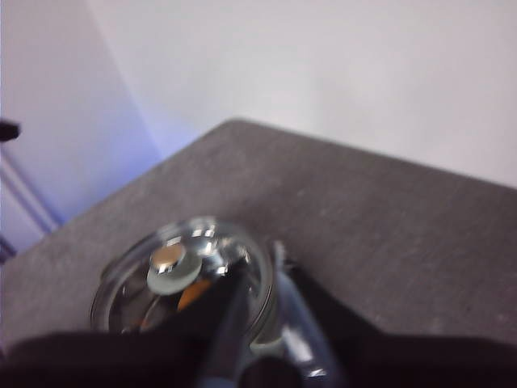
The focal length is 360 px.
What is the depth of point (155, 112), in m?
1.407
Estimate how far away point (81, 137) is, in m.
1.263
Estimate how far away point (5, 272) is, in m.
0.754
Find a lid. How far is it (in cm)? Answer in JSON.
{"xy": [174, 264], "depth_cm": 43.5}
